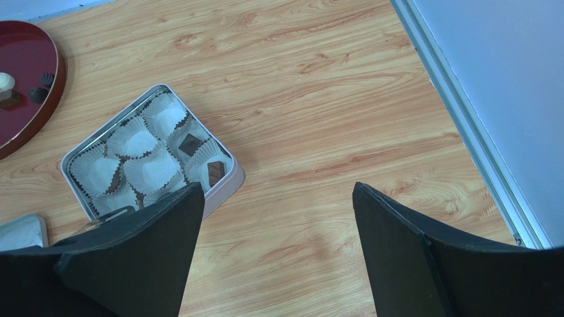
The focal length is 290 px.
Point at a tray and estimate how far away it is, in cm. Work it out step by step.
Position in the image: (153, 151)
Opposite edges: (93, 219), (207, 129)
Size in the image = √((207 − 93)² + (219 − 129)²) = 145 px
Real size ≈ 18.4 cm
Depth = focal length × real size ÷ size in the image = 290 × 18.4 ÷ 145 = 36.8 cm
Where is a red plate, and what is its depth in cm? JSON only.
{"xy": [30, 54], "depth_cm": 53.1}
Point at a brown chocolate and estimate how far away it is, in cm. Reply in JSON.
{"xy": [216, 170], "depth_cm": 39.1}
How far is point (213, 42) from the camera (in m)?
0.493
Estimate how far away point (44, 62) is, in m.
0.518
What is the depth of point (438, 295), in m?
0.068
